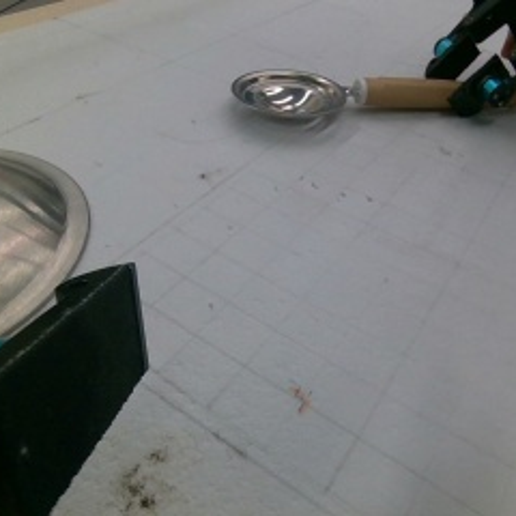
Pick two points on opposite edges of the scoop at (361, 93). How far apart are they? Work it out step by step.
Physical span ≈ 14.5 cm
Endpoints: (233, 93), (450, 93)
Span in pixels = 450 - 233 = 217 px
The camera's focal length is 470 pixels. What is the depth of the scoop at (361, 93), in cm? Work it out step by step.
Distance = focal length × physical span / span in pixels = 470 × 14.5 / 217 = 31.4 cm
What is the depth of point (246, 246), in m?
0.215
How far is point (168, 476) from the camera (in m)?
0.142
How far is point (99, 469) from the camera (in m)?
0.141
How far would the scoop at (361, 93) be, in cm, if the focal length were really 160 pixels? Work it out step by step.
Distance = focal length × physical span / span in pixels = 160 × 14.5 / 217 = 10.7 cm
